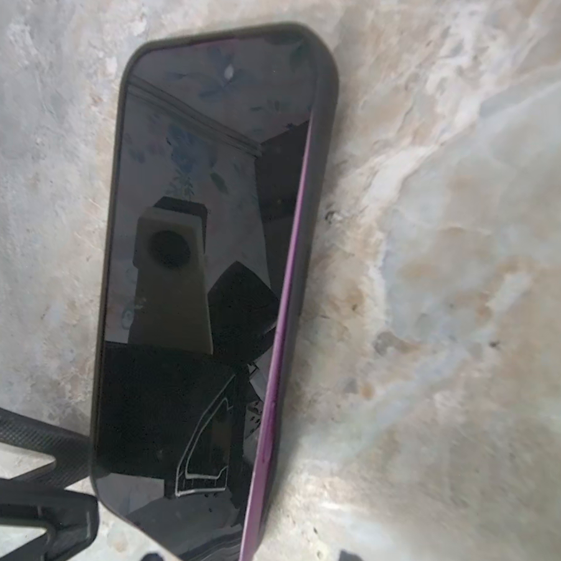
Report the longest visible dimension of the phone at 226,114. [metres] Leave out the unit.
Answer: 0.152
